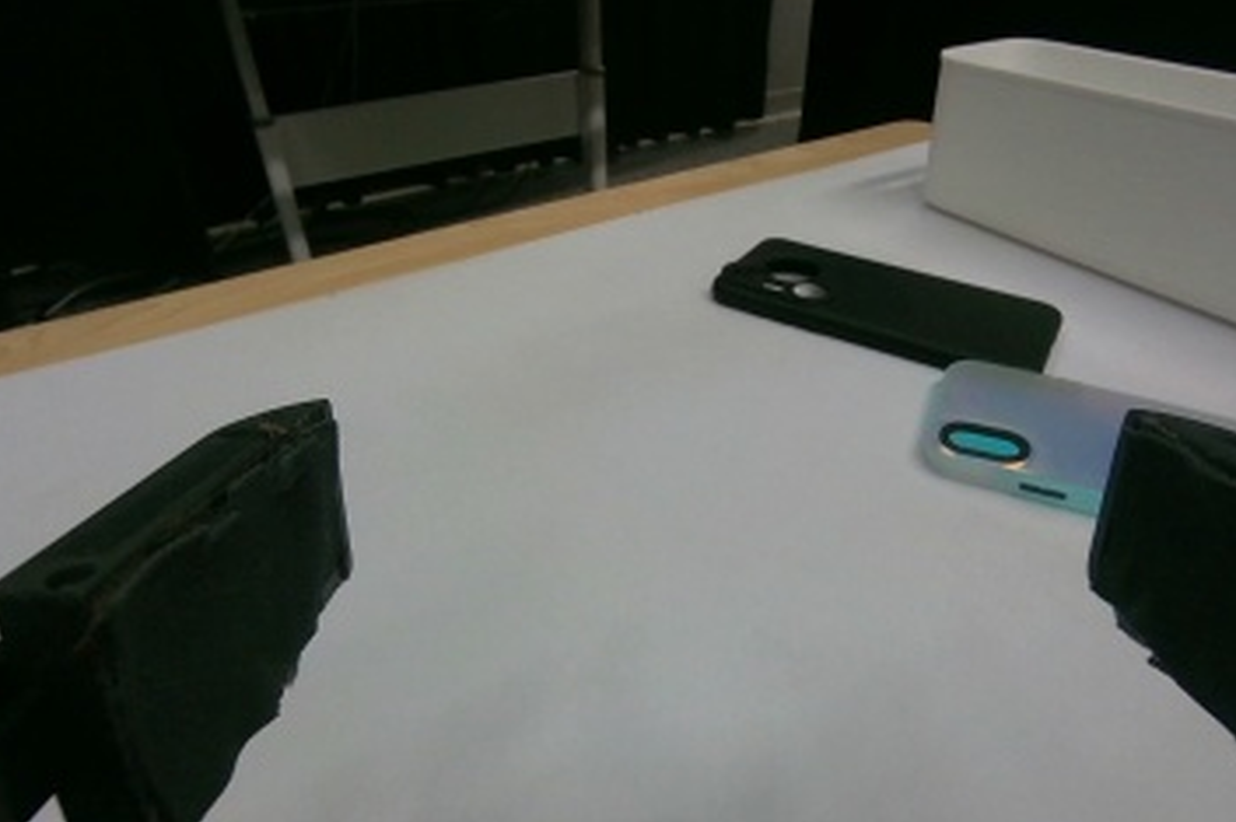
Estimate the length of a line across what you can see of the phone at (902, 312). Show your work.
Physical size ≈ 16.1 cm
Endpoints: (725, 269), (1048, 348)
Size in the image = √((1048 − 725)² + (348 − 269)²) = 333 px
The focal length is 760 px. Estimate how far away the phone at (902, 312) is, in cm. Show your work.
Distance = focal length × physical size / size in the image = 760 × 16.1 / 333 = 36.7 cm
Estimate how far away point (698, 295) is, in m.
0.406
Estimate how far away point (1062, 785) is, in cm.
19.4
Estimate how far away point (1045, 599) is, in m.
0.243
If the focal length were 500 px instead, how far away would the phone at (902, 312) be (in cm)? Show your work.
Distance = focal length × physical size / size in the image = 500 × 16.1 / 333 = 24.2 cm
